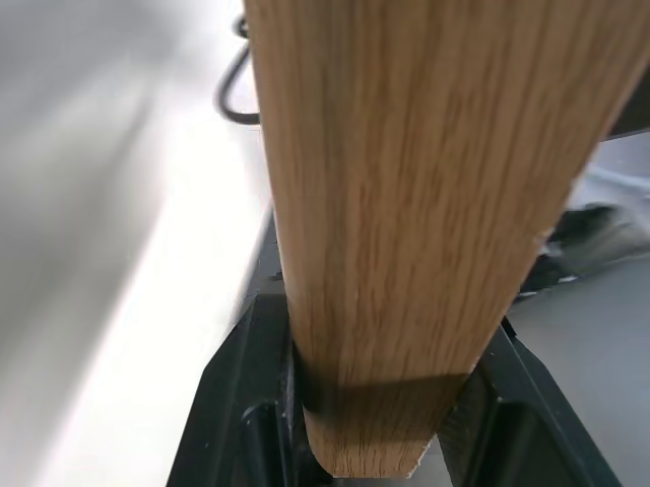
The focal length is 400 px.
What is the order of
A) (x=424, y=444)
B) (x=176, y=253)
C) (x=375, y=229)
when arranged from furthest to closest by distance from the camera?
(x=176, y=253) → (x=424, y=444) → (x=375, y=229)

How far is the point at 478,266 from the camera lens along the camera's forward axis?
49 mm

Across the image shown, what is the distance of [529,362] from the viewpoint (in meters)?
0.06

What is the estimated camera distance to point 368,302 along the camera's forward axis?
5.2 centimetres

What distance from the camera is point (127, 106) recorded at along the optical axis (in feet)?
0.93

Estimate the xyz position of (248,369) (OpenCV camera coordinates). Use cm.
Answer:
(-1.1, 1.9, 5.9)

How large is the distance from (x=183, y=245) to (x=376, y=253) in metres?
0.27

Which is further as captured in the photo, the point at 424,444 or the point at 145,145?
the point at 145,145

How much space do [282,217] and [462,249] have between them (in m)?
0.02

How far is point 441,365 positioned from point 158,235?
251mm

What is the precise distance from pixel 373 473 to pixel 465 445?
0.123 feet

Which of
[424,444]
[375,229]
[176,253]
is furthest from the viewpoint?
[176,253]

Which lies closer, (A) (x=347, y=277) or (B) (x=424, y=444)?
(A) (x=347, y=277)

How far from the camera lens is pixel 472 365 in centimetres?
6.1

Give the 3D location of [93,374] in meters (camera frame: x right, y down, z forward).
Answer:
(-0.120, 0.068, 0.206)

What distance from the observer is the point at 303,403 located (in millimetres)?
76

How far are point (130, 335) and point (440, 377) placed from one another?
0.22 meters

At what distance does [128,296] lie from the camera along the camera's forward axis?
238 millimetres

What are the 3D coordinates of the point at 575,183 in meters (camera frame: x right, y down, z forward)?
(0.029, -0.007, 0.046)

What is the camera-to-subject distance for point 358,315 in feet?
0.18

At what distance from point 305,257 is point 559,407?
4.3cm

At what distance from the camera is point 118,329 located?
225 millimetres
